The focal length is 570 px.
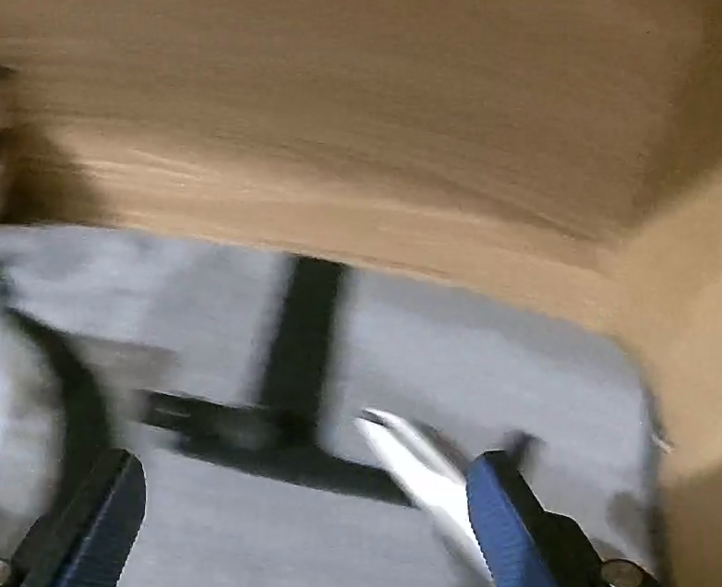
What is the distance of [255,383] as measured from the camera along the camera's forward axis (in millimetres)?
265

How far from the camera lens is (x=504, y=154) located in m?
0.32

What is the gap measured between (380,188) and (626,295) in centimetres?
17.1

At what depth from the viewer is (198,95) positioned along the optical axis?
1.008 ft

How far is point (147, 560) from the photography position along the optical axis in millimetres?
190

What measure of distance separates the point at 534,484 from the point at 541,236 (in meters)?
0.16

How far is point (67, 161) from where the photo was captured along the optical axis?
33.5 centimetres

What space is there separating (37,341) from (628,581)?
0.906 feet

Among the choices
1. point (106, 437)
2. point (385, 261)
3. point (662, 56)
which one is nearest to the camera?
point (106, 437)

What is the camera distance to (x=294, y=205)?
349 mm

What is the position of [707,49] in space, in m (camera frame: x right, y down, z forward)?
(0.199, -0.138, 0.256)

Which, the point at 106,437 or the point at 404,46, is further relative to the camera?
the point at 404,46

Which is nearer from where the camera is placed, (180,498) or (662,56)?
(180,498)

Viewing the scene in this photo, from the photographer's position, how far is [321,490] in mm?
231

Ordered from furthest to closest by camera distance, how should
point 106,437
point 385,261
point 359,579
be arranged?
point 385,261 > point 106,437 > point 359,579

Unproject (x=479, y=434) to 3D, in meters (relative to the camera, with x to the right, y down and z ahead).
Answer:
(0.058, 0.067, 0.265)

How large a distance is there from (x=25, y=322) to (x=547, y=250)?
31.2 centimetres

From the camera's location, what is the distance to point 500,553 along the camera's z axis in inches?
3.69

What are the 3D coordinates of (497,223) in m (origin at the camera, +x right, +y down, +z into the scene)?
(0.085, -0.043, 0.343)

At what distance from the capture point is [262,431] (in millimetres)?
229

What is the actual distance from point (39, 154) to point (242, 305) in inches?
7.35

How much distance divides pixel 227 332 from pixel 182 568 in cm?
12.5

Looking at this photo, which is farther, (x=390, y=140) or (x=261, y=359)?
(x=390, y=140)
